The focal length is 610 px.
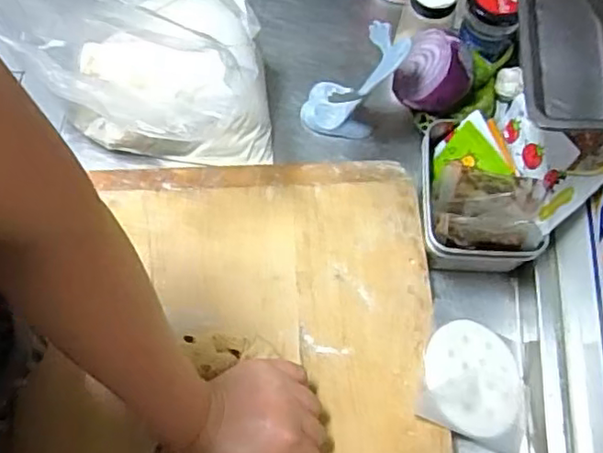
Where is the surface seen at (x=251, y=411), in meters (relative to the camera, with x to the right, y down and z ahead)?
(-0.037, 0.135, 0.445)

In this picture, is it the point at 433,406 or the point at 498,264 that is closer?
the point at 433,406

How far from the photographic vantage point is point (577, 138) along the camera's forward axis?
51.3 centimetres

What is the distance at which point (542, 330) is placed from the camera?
22.43 inches

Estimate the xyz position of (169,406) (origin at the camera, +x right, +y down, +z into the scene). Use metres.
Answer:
(-0.087, 0.118, 0.398)

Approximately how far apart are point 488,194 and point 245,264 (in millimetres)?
228

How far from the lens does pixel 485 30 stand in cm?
64.2

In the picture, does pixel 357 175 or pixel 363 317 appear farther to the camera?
pixel 357 175

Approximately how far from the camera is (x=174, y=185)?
60.3 cm

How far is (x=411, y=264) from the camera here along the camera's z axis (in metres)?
0.573

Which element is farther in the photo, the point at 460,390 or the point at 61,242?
the point at 460,390

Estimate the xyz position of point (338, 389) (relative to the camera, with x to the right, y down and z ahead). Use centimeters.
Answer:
(3.2, 14.0, 53.0)

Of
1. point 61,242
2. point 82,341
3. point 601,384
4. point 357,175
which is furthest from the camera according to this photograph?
point 357,175

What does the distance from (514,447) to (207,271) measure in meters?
0.309

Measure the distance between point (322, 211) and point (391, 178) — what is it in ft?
0.247

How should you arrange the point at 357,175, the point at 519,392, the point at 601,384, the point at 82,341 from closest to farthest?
the point at 82,341 < the point at 601,384 < the point at 519,392 < the point at 357,175

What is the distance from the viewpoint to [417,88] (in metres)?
0.594

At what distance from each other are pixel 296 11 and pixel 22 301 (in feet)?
1.725

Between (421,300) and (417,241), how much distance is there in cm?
5.7

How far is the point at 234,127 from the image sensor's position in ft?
2.059

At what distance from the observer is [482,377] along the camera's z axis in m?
0.545

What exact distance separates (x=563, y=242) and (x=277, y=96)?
0.339 metres

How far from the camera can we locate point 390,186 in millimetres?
603
